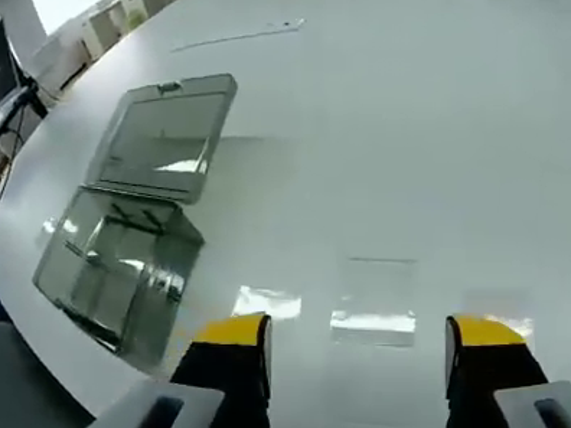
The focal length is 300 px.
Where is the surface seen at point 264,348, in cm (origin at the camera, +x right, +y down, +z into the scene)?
(-0.8, 4.2, 8.8)

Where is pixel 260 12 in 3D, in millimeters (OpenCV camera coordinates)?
(-76, -429, 554)

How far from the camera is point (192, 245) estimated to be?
0.792ft

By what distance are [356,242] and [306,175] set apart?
0.08 m

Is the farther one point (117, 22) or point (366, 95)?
point (117, 22)

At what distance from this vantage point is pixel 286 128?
0.975ft

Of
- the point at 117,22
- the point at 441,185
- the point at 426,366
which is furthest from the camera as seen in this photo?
the point at 117,22

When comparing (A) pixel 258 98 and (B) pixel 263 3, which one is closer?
(A) pixel 258 98

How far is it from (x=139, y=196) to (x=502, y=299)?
278mm

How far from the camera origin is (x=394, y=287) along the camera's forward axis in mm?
183

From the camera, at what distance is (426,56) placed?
1.037 feet

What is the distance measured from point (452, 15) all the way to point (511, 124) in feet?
1.01

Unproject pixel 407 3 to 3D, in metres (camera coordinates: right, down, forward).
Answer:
(0.212, -0.397, 0.437)

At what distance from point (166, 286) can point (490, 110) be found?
13.19 inches

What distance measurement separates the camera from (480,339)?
3.04 inches

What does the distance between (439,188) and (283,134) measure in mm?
157

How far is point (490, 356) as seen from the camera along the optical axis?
0.07 metres

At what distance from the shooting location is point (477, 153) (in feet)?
0.71

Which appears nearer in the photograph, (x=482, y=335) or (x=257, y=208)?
(x=482, y=335)

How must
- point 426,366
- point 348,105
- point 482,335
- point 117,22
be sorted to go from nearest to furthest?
1. point 482,335
2. point 426,366
3. point 348,105
4. point 117,22

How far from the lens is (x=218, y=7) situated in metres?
0.68

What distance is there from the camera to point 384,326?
0.17 metres

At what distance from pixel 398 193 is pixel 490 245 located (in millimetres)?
81
